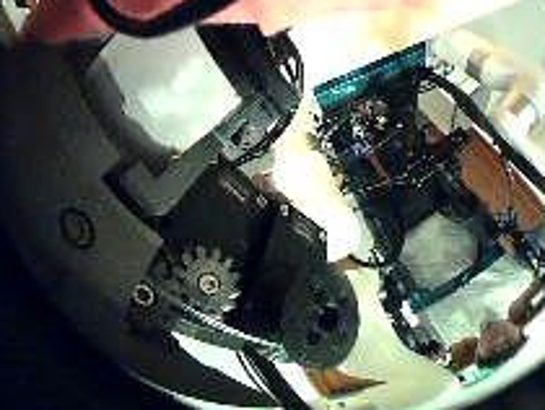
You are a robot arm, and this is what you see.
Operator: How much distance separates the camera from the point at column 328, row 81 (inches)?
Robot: Somewhere near 13.7 in.
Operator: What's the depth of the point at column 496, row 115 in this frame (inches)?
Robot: 7.1 in.
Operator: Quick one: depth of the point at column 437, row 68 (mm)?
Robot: 313 mm from the camera.
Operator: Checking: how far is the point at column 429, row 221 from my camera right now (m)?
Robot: Around 0.651 m.
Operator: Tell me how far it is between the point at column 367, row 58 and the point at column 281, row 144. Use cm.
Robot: 22.7 cm
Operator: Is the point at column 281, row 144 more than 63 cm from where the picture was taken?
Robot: nope
